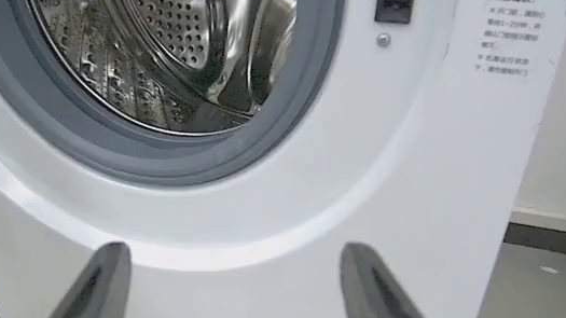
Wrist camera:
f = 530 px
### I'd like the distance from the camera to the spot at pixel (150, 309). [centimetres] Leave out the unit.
52.8

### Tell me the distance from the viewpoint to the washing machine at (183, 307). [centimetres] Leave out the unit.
51.2

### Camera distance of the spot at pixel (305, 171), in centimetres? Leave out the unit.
42.7

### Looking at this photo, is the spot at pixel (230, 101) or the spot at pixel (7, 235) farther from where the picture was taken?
spot at pixel (230, 101)

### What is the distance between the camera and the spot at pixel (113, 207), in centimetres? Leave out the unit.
50.1

